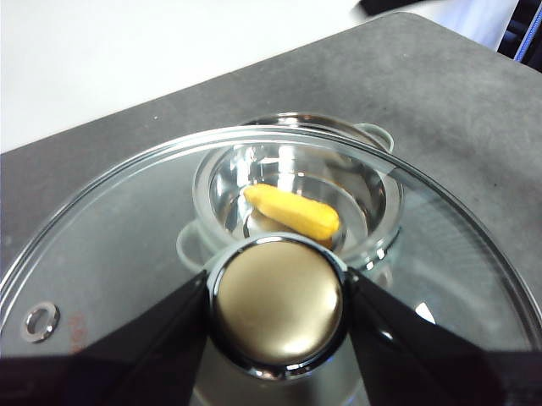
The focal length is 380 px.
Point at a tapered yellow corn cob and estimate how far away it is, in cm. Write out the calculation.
Position in the image: (311, 217)
Opposite edges: (244, 191), (338, 228)
Apparent size = sqrt((338 - 244)^2 + (228 - 191)^2) = 101 px
True size ≈ 12.7 cm
Distance from the camera = focal length * true size / apparent size = 380 * 12.7 / 101 = 47.8 cm
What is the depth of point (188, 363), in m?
0.10
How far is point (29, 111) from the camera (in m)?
0.65
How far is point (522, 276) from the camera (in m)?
0.51
